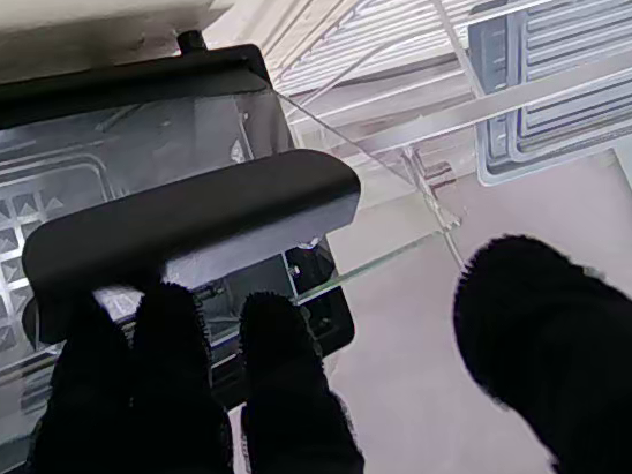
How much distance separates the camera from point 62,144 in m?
0.274

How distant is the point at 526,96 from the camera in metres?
0.333

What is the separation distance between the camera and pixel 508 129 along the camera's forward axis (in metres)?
0.546

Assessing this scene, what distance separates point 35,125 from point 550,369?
9.85 inches

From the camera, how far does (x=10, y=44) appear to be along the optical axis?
26.9 centimetres

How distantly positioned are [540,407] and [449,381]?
0.793 metres

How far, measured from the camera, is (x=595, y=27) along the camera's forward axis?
19.73 inches

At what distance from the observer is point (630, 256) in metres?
1.032

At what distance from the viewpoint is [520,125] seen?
54.9 centimetres

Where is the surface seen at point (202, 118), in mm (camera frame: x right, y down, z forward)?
(-60, -63, 323)

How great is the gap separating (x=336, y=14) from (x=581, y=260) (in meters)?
0.672

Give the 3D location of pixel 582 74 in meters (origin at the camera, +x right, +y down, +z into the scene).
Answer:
(0.136, -0.086, 0.346)

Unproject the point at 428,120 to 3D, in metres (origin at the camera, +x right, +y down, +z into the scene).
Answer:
(0.056, -0.060, 0.332)

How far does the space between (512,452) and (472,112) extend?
2.181 ft

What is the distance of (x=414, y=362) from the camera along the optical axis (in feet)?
2.704

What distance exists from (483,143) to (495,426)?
46.1cm

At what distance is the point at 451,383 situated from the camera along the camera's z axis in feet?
2.777

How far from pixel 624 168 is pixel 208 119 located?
925 millimetres
